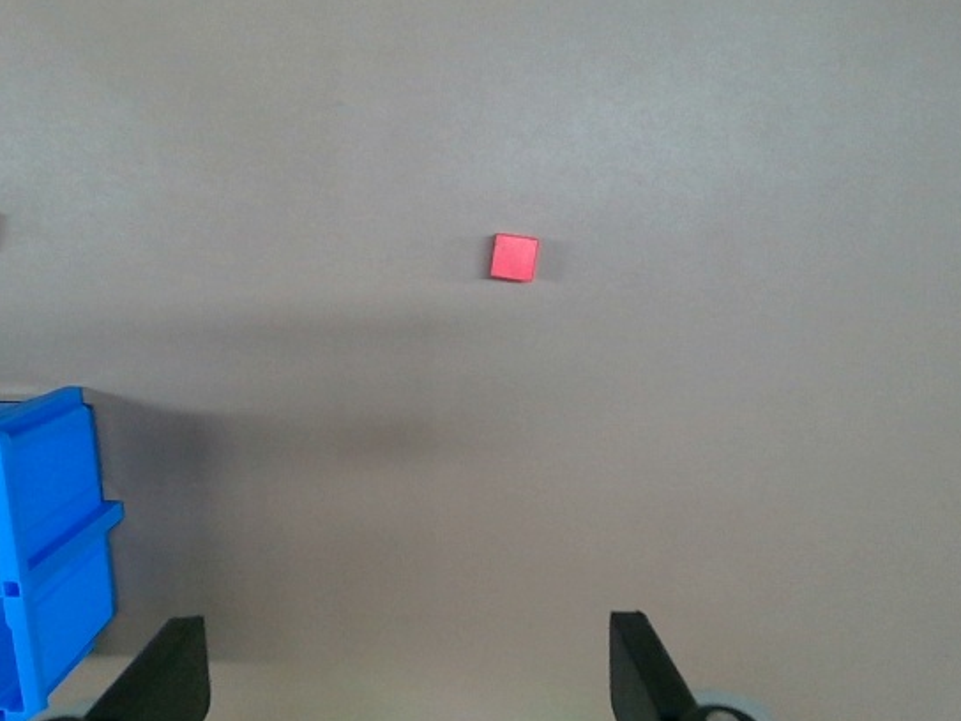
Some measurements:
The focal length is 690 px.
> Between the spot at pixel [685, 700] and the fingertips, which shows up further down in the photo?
the spot at pixel [685, 700]
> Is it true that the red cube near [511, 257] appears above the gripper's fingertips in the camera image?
yes
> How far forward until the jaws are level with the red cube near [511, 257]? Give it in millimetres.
411
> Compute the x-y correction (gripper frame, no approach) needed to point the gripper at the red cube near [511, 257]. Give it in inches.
right 2.4, up 4.4
